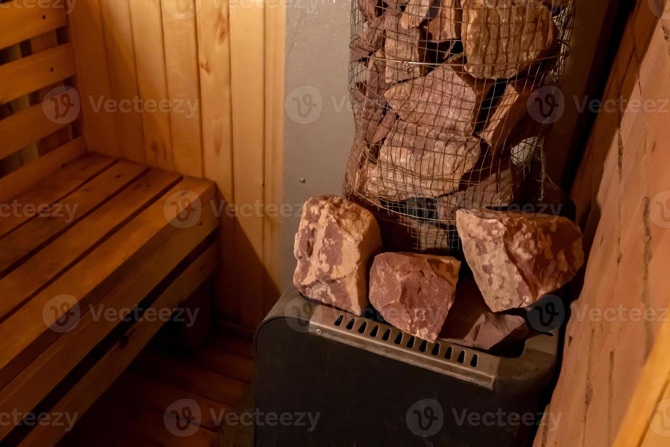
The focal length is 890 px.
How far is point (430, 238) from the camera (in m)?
1.308
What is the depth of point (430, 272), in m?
1.206
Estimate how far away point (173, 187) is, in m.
1.758
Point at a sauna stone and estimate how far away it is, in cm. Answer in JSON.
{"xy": [518, 255], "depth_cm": 117.6}
